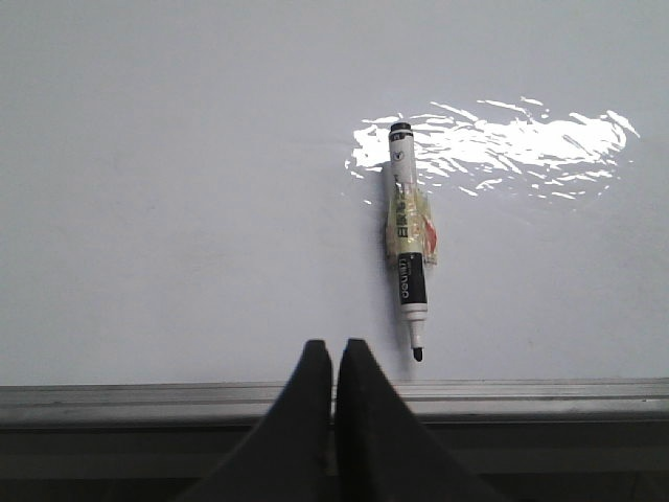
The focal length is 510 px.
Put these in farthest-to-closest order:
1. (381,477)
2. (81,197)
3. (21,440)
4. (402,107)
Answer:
(402,107), (81,197), (21,440), (381,477)

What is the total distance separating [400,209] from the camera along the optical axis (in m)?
0.289

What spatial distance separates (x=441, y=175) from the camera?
0.326 metres

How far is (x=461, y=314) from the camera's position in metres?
0.297

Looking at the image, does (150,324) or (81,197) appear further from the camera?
(81,197)

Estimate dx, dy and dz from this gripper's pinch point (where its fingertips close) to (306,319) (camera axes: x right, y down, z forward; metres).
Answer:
(-0.016, 0.018, 0.176)

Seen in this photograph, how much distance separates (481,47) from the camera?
36.0 cm

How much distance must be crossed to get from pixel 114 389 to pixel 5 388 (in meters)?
0.057

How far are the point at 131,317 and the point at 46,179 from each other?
0.338ft

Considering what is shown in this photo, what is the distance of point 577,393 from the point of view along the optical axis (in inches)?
11.18

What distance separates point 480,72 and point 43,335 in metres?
0.314

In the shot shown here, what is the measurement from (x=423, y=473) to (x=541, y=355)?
251mm

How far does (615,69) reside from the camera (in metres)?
0.357

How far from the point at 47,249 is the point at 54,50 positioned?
0.457 ft

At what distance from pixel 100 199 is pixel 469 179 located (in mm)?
227

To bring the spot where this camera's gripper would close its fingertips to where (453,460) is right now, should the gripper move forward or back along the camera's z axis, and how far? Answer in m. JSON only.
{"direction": "back", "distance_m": 0.046}

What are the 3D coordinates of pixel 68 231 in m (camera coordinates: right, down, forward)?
(-0.156, 0.001, 0.304)

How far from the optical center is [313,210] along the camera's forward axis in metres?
0.315

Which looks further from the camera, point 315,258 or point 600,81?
point 600,81

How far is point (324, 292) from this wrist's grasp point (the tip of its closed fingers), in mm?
182

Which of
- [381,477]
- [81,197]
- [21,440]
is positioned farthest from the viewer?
[81,197]

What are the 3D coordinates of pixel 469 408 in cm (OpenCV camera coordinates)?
(7.2, 9.5, 27.7)

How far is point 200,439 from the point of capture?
27.5 centimetres

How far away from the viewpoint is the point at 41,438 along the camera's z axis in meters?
0.272

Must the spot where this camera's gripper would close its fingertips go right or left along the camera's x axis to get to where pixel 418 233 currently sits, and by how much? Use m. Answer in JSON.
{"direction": "right", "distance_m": 0.047}

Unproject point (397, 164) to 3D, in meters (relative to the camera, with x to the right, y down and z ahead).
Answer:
(0.036, -0.038, 0.297)

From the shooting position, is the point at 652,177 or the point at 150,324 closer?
the point at 150,324
